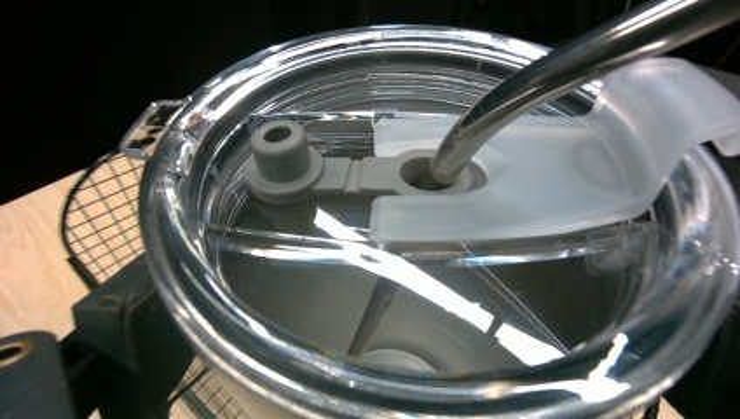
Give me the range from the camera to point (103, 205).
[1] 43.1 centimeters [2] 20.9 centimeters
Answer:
[1]
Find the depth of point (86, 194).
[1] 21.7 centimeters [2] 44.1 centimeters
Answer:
[2]
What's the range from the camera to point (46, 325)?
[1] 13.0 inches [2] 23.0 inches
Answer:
[1]
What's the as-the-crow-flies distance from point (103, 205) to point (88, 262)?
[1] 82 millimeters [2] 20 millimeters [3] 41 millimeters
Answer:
[1]
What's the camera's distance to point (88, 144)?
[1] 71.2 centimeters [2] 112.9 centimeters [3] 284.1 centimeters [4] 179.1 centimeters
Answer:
[1]
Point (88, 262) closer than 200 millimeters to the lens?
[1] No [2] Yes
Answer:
[1]
